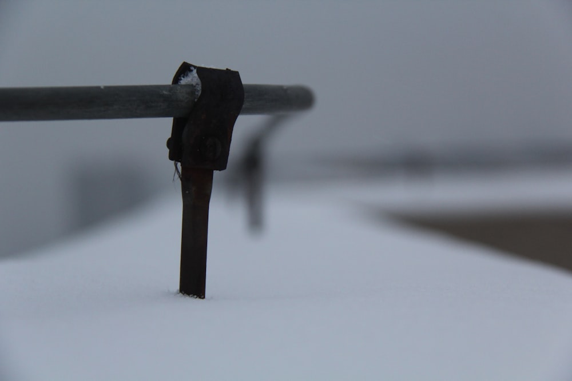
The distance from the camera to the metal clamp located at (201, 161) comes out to 22.4 cm.
